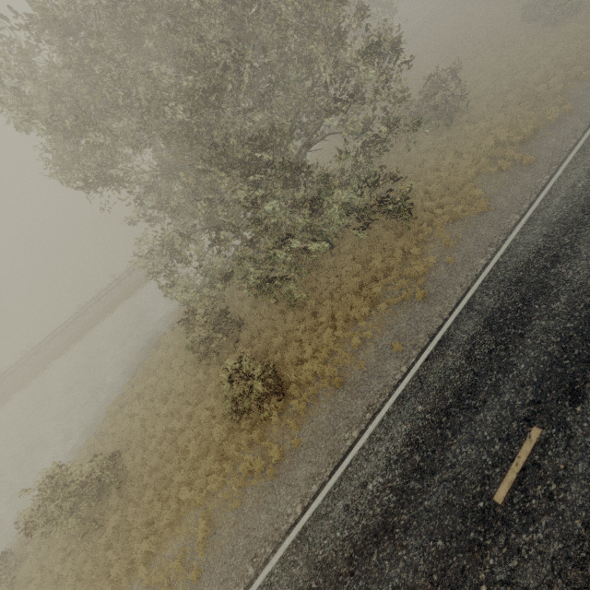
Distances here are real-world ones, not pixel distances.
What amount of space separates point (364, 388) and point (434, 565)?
5137 millimetres

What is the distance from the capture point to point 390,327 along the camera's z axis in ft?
41.1

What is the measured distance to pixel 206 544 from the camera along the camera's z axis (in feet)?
33.4

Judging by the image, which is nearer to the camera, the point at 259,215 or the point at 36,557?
the point at 259,215

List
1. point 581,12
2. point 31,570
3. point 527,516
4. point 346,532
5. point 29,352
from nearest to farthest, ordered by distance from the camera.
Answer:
point 527,516 → point 346,532 → point 31,570 → point 581,12 → point 29,352

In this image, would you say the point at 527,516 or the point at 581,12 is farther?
the point at 581,12

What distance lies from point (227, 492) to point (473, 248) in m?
14.2

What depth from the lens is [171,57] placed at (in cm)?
988

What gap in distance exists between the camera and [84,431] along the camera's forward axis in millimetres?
18359

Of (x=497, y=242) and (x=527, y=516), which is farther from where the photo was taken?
(x=497, y=242)

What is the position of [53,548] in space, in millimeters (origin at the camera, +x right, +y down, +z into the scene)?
(-10477, 11037, 12820)

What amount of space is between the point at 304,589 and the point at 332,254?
48.6 ft

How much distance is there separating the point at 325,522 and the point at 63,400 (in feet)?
75.9

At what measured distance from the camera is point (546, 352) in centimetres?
896

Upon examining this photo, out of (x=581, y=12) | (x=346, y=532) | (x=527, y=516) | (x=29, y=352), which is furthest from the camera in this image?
(x=29, y=352)

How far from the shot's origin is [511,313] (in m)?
10.3

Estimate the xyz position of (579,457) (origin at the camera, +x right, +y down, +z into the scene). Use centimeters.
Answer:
(691, 395, 716)

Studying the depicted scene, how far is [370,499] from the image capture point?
340 inches

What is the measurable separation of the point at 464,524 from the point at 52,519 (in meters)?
15.3

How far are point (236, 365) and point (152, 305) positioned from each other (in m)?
17.4

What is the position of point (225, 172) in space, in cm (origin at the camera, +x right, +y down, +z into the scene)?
(-242, -425, 1027)

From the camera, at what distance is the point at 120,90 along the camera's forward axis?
917cm
